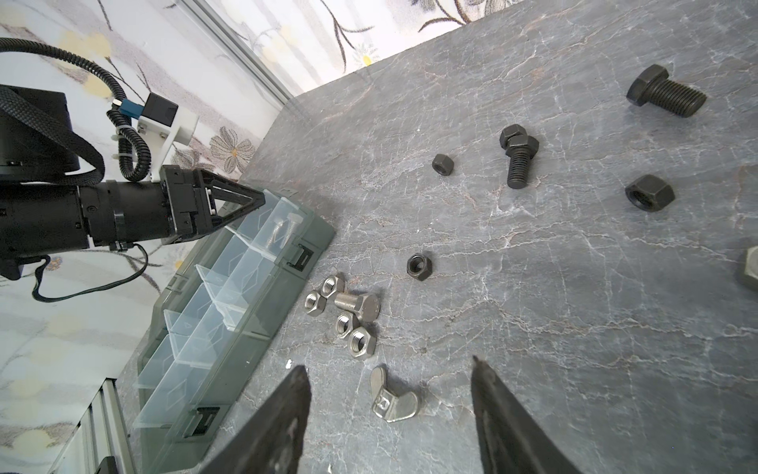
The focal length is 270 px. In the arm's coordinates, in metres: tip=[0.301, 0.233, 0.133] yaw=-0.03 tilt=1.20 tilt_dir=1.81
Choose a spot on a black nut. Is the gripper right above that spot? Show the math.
Black nut: at (648, 193)
Where the gripper would land: (490, 409)
Gap right in the image ≈ 0.128 m
Gap up in the image ≈ 0.098 m
Image right, in the arm's axes = (cos(yaw), sin(yaw)) = (cos(-0.03), sin(-0.03)) = (1.000, -0.030)
Image up, in the arm's axes = (-sin(yaw), cos(yaw)) = (0.030, 1.000)
Move = gap right · image right + gap up · image up = 0.128 · (1.000, -0.030) + 0.098 · (0.030, 1.000) = (0.131, 0.094) m
New position = tip + move = (0.301, 0.233) + (0.131, 0.094) = (0.432, 0.327) m
Distance to move = √(0.131² + 0.094²) = 0.161 m
Lined up (within 0.02 m)? 0.161 ≥ 0.02, so no
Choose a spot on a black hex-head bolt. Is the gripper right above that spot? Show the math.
Black hex-head bolt: at (653, 87)
Where the gripper would land: (490, 409)
Gap right in the image ≈ 0.168 m
Gap up in the image ≈ 0.176 m
Image right, in the arm's axes = (cos(yaw), sin(yaw)) = (cos(-0.03), sin(-0.03)) = (1.000, -0.030)
Image up, in the arm's axes = (-sin(yaw), cos(yaw)) = (0.030, 1.000)
Move = gap right · image right + gap up · image up = 0.168 · (1.000, -0.030) + 0.176 · (0.030, 1.000) = (0.173, 0.171) m
New position = tip + move = (0.301, 0.233) + (0.173, 0.171) = (0.474, 0.404) m
Distance to move = √(0.173² + 0.171²) = 0.243 m
Lined up (within 0.02 m)? 0.243 ≥ 0.02, so no
